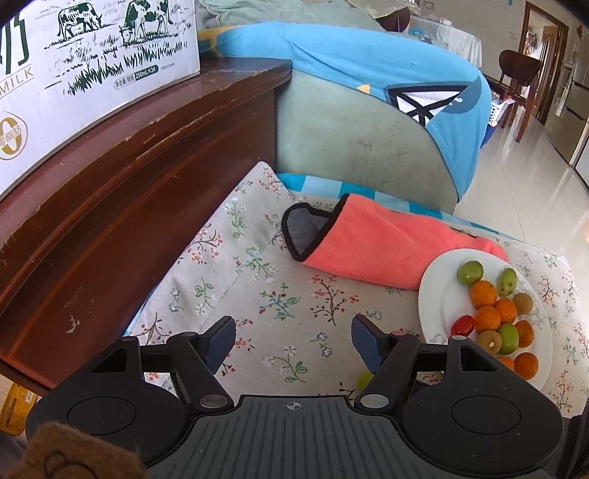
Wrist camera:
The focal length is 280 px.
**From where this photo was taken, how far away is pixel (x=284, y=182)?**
16.1 in

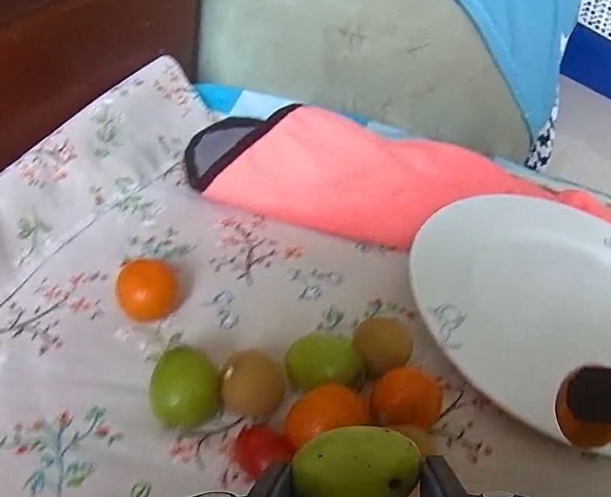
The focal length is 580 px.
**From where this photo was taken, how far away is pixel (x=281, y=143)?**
14.2 in

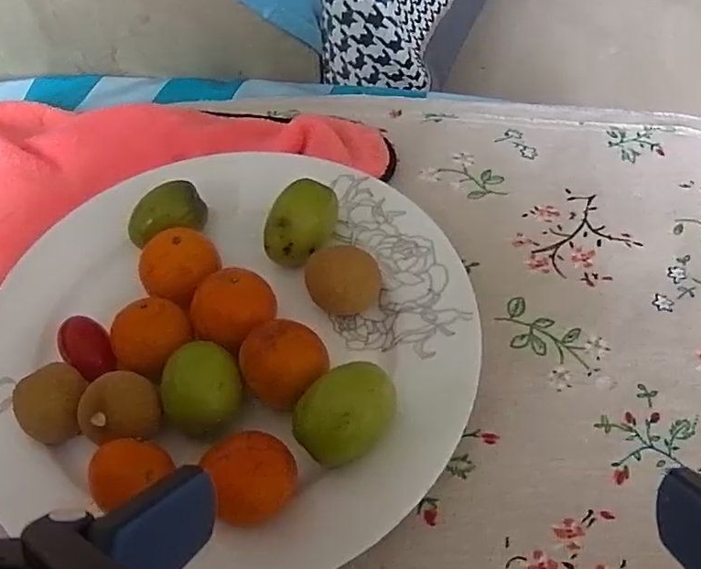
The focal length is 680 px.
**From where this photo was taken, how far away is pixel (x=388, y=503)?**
8.1 in

